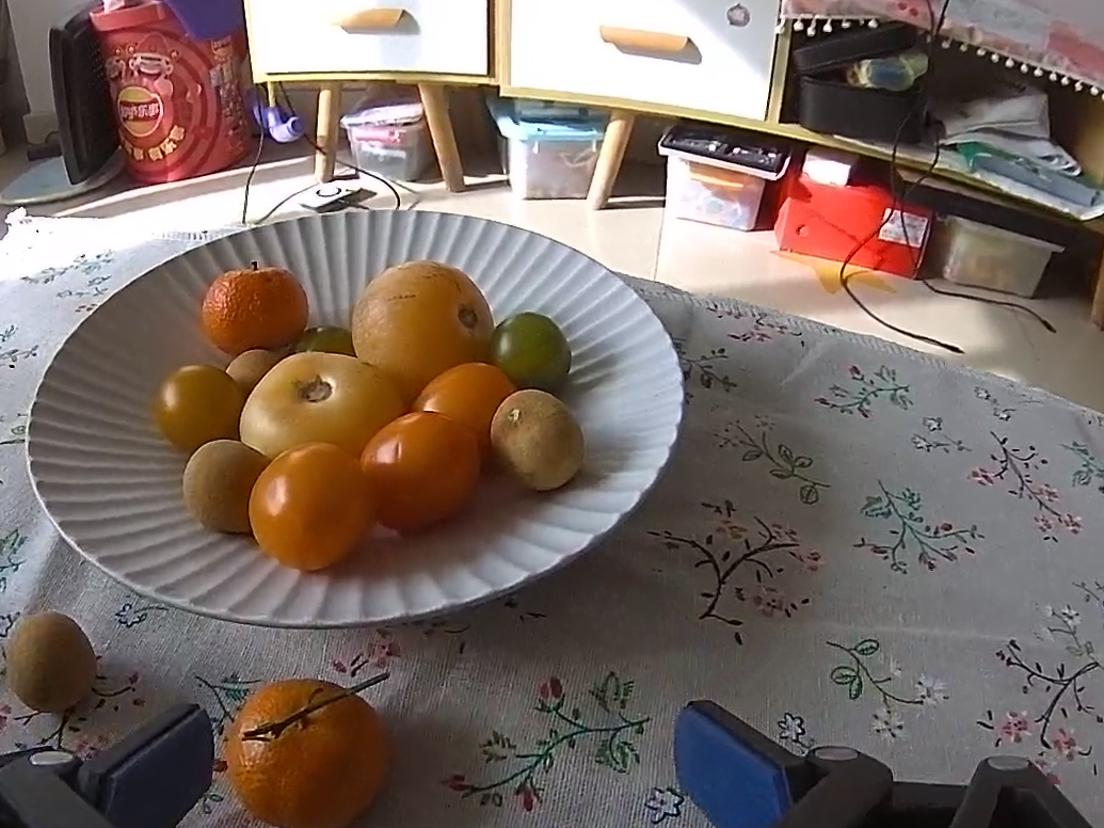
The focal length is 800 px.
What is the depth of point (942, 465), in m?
0.260
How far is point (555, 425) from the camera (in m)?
0.207
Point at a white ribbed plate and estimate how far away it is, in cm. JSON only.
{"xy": [109, 479], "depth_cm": 22.1}
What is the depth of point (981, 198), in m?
0.862
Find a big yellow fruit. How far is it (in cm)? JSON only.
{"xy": [424, 320], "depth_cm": 23.9}
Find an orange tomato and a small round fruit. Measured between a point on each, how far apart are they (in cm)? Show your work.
Orange tomato: at (424, 460), depth ≈ 20.4 cm
Small round fruit: at (536, 435), depth ≈ 20.7 cm
Offset across the image ≈ 3.0 cm
Depth offset = 20.7 − 20.4 = 0.3 cm
Total distance = √(offset across the image² + depth offset²) = √(3.0² + 0.3²) = 3.0 cm
